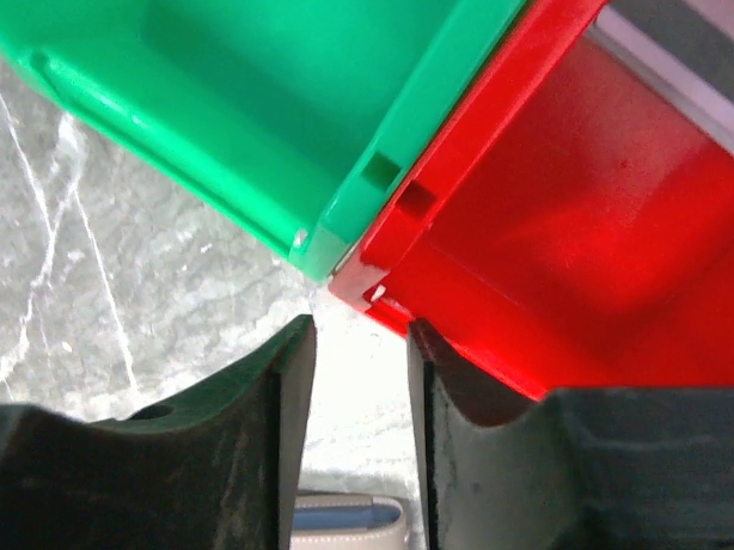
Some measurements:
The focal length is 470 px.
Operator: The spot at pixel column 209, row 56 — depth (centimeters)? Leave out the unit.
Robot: 17.1
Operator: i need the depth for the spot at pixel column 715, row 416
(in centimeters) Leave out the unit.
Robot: 3.3
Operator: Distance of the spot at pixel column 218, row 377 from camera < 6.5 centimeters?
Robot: Nope.
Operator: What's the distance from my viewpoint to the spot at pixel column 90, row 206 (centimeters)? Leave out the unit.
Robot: 20.8
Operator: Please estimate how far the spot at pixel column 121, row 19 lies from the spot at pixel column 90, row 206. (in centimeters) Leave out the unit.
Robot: 8.3
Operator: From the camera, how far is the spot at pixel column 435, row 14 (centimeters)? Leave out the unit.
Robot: 15.3
